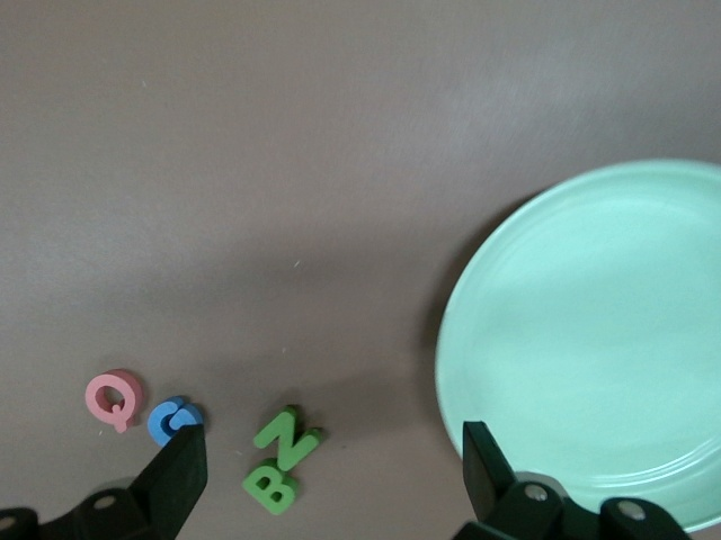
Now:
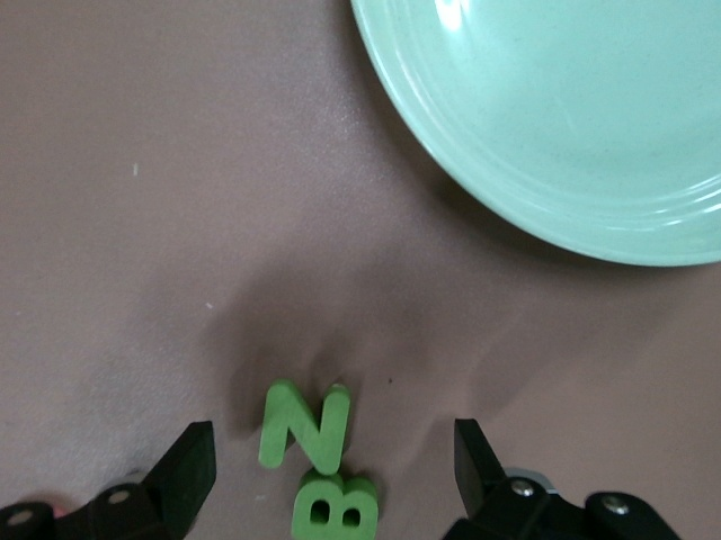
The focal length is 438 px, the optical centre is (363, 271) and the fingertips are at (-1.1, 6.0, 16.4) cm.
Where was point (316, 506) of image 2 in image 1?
[263, 479]
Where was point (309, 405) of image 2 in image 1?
[295, 431]
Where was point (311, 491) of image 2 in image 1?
[266, 470]
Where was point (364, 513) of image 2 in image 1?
[284, 499]
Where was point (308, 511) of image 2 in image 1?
[258, 478]
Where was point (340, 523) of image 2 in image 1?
[269, 495]
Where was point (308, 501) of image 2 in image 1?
[261, 473]
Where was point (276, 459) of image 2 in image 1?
[262, 444]
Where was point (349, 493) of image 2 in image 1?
[284, 484]
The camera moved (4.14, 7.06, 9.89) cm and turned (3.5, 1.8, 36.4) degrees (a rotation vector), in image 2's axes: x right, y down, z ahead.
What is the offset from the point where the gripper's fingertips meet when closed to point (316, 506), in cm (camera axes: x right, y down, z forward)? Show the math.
In image 1: (263, 479)
Lens distortion: small
Without the rotation = (263, 479) rotated by (-3.5, -1.8, -36.4) degrees = (403, 536)
Parallax in x = 403 - 316 = 87 px
Pixels from centre = 403 - 363 = 40 px
Depth = (focal length * move right - pixels from centre * move ahead) / parallax = (438 * 4.14 - 40 * 9.89) / 87 = (1813.32 - 395.6) / 87 = 1417.72 / 87 = 16.3 cm
Right of the camera = (x - centre x) * depth / focal length = (316 - 363) * 16.3 / 438 = -1.7 cm
Down from the camera = (y - centre y) * depth / focal length = (506 - 271) * 16.3 / 438 = 8.7 cm
From the fingertips = (right, down, depth) - fingertips = (-1.7, 8.7, 16.3) - (-1.1, 6.0, 16.4) = (-0.6, 2.7, -0.1) cm
Would the fingertips close on that exact spot? no
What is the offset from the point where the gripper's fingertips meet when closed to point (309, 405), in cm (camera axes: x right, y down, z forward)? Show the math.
In image 1: (295, 431)
Lens distortion: small
Without the rotation = (295, 431) rotated by (-3.5, -1.8, -36.4) degrees = (400, 474)
Parallax in x = 400 - 309 = 91 px
Pixels from centre = 400 - 363 = 37 px
Depth = (focal length * move right - pixels from centre * move ahead) / parallax = (438 * 4.14 - 37 * 9.89) / 91 = (1813.32 - 365.93) / 91 = 1447.39 / 91 = 15.9 cm
Right of the camera = (x - centre x) * depth / focal length = (309 - 363) * 15.9 / 438 = -2.0 cm
Down from the camera = (y - centre y) * depth / focal length = (405 - 271) * 15.9 / 438 = 4.9 cm
From the fingertips = (right, down, depth) - fingertips = (-2.0, 4.9, 15.9) - (-1.1, 6.0, 16.4) = (-0.9, -1.1, -0.5) cm
Would the fingertips close on that exact spot? maybe
